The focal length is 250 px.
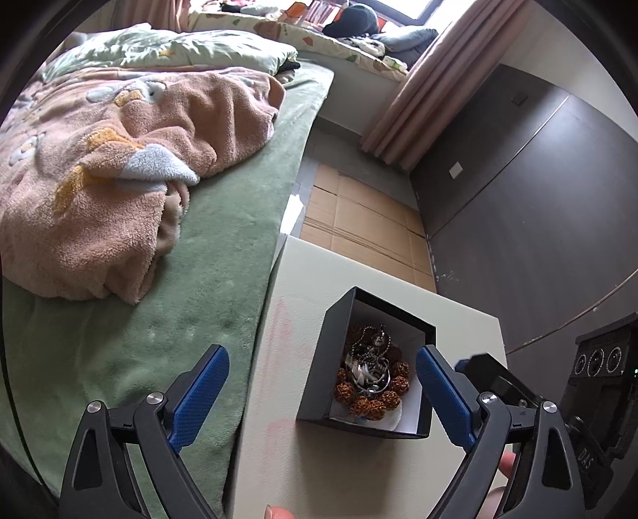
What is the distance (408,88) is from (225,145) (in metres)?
1.309

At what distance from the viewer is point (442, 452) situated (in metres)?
0.216

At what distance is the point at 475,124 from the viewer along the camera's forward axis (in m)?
1.007

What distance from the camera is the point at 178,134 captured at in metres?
0.215

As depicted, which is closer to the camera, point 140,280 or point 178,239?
point 140,280

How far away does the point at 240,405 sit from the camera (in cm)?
17.5

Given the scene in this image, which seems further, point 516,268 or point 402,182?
point 402,182

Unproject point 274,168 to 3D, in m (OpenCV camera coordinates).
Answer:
(-0.073, -0.168, 0.349)

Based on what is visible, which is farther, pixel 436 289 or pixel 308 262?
pixel 436 289

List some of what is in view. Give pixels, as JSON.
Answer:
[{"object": "pink fleece blanket", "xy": [119, 168]}, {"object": "silver ball chain", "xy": [373, 359]}]

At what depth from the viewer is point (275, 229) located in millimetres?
290

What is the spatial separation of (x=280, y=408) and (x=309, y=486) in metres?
0.079

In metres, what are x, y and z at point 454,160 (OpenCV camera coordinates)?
(0.772, -0.678, 1.155)

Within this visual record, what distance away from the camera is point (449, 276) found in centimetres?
101.1

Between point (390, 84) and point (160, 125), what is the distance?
4.909 feet

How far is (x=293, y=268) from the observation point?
264 mm

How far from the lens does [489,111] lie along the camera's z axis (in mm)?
894

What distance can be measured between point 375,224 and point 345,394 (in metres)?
1.044
